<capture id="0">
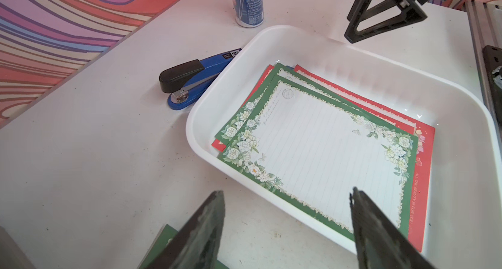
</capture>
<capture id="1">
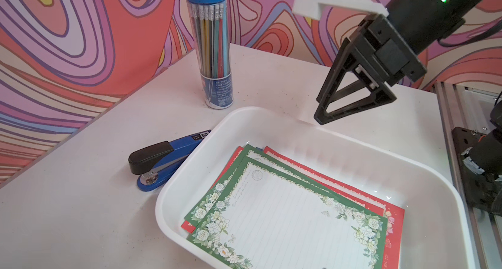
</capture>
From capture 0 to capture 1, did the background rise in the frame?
no

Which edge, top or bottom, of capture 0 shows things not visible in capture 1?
bottom

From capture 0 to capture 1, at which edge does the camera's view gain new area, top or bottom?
top

